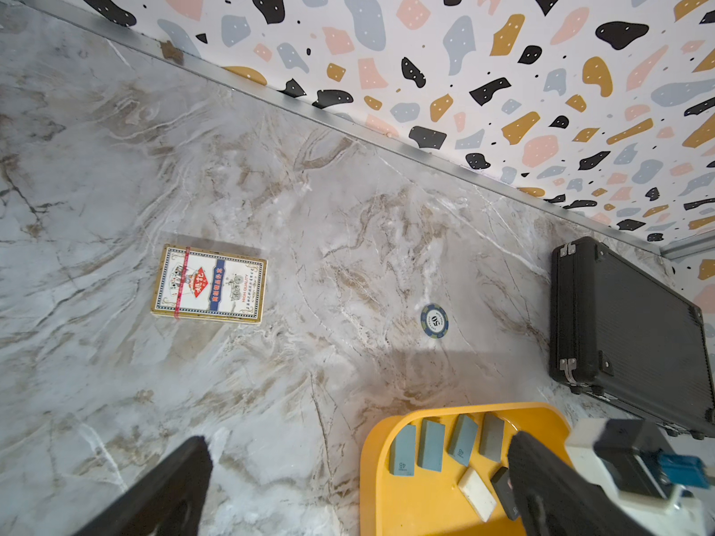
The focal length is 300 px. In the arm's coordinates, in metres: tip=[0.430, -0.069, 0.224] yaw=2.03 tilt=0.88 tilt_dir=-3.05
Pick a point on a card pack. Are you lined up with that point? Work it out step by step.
Card pack: pixel (208, 284)
Where the gripper would land if lowered vertically: (268, 410)
Gap right in the picture ≈ -0.064 m
Gap up in the picture ≈ 0.100 m
Picture right, in the arm's axes = (cos(yaw), sin(yaw)) = (cos(2.03), sin(2.03)) = (-0.443, 0.896)
Picture up, in the arm's axes = (-sin(yaw), cos(yaw)) = (-0.896, -0.443)
Move = gap right × picture right + gap up × picture up = -0.064 × (-0.443, 0.896) + 0.100 × (-0.896, -0.443) = (-0.061, -0.102) m
Goal = tip + move = (0.430, -0.069) + (-0.061, -0.102) = (0.369, -0.171) m
Length of the move = √((-0.061)² + (-0.102)²) = 0.119 m
Lined up (within 0.02 m)? 0.119 ≥ 0.02, so no
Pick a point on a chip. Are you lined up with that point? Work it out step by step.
Chip: pixel (434, 320)
Where the gripper would land if lowered vertically: (268, 410)
Gap right in the picture ≈ 0.188 m
Gap up in the picture ≈ 0.092 m
Picture right, in the arm's axes = (cos(yaw), sin(yaw)) = (cos(2.03), sin(2.03)) = (-0.443, 0.896)
Picture up, in the arm's axes = (-sin(yaw), cos(yaw)) = (-0.896, -0.443)
Move = gap right × picture right + gap up × picture up = 0.188 × (-0.443, 0.896) + 0.092 × (-0.896, -0.443) = (-0.166, 0.128) m
Goal = tip + move = (0.430, -0.069) + (-0.166, 0.128) = (0.264, 0.059) m
Length of the move = √((-0.166)² + 0.128²) = 0.210 m
Lined up (within 0.02 m)? 0.210 ≥ 0.02, so no
